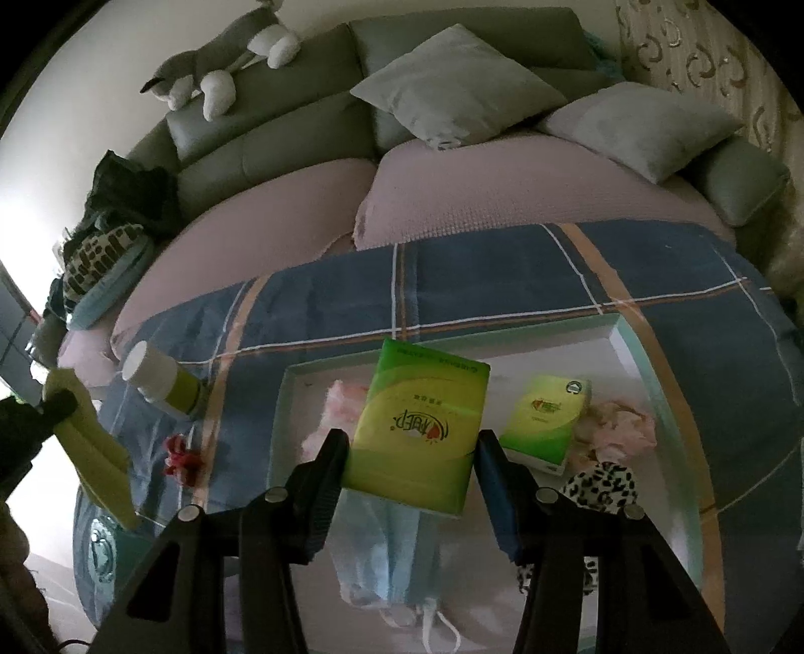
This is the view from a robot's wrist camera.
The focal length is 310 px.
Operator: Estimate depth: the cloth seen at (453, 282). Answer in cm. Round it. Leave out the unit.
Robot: 32
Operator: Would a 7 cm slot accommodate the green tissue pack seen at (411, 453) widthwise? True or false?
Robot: true
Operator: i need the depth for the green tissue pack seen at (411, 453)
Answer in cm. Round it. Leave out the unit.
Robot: 11
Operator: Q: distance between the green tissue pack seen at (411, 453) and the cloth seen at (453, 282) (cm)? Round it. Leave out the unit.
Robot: 24
